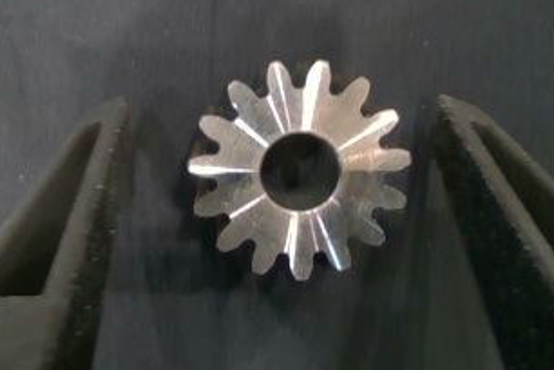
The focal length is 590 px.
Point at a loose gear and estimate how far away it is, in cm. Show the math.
Location: (296, 169)
Edge pixels: (285, 253), (317, 62)
Span in the image = sqrt((317 - 285)**2 + (253 - 62)**2) = 194 px
True span ~ 3.8 cm
Distance = focal length * true span / span in the image = 590 * 3.8 / 194 = 11.6 cm
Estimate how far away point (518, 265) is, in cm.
8.5
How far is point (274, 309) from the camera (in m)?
0.140
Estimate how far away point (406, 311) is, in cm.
14.0
